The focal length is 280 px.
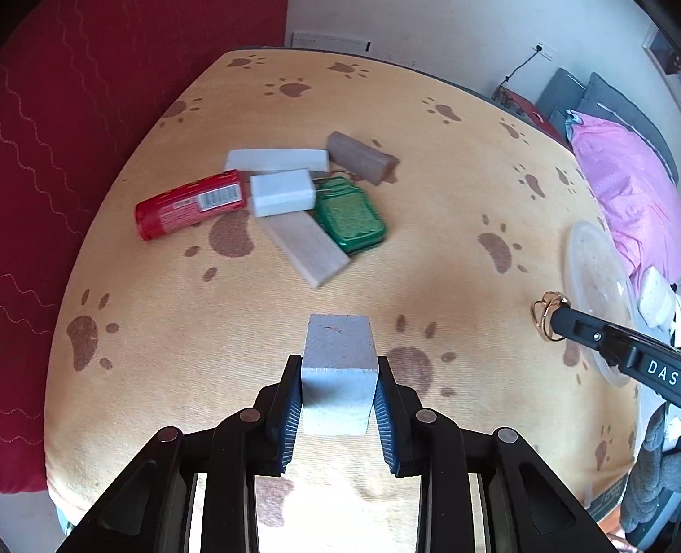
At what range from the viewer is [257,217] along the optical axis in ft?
0.660

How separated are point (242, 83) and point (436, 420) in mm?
416

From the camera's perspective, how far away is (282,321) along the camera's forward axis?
0.598 feet

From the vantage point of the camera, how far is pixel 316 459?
0.149 meters

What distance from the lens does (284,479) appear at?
0.140m

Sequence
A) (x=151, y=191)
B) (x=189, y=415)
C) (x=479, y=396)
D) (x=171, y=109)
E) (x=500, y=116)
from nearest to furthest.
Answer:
(x=189, y=415)
(x=479, y=396)
(x=151, y=191)
(x=171, y=109)
(x=500, y=116)

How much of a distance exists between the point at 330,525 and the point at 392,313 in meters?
0.162

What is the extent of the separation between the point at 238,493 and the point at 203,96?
0.402m

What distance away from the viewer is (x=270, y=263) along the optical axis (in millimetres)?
198

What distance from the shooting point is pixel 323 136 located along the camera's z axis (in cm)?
26.3

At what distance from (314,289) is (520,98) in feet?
5.683

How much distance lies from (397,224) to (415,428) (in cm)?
18.5

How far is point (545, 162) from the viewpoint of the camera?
1.183ft

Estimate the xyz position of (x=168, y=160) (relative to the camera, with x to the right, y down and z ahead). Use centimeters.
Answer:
(-17.4, -12.1, 22.4)

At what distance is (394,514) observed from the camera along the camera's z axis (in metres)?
0.138

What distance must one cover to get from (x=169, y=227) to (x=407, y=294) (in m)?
0.190

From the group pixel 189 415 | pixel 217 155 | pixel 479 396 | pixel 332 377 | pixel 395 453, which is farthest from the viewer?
pixel 217 155

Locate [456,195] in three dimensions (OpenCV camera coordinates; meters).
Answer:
(0.120, -0.085, 0.261)

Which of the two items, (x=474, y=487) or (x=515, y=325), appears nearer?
(x=474, y=487)

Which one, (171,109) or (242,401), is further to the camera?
(171,109)

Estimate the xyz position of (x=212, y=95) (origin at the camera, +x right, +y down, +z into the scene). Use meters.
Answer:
(-0.166, -0.240, 0.278)

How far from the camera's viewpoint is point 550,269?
0.829 feet

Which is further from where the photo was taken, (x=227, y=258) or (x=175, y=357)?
(x=227, y=258)
